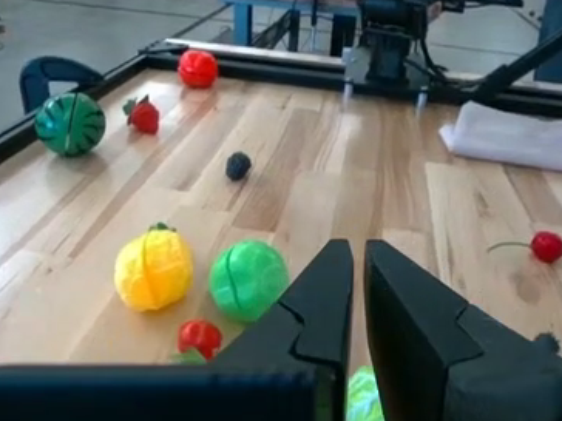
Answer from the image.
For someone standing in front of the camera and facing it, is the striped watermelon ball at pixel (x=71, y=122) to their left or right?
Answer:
Right.
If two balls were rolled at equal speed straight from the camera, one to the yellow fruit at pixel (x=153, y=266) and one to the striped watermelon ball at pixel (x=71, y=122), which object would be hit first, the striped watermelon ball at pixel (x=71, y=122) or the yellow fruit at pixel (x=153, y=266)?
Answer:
The yellow fruit.
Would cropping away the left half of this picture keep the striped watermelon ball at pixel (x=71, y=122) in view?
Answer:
No.
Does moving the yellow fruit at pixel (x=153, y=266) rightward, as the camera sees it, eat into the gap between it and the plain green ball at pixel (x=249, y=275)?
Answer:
Yes.
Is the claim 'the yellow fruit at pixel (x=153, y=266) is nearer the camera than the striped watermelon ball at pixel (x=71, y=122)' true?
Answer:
Yes.
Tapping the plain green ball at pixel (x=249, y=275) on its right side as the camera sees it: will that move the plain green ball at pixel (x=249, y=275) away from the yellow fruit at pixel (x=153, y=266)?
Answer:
No.
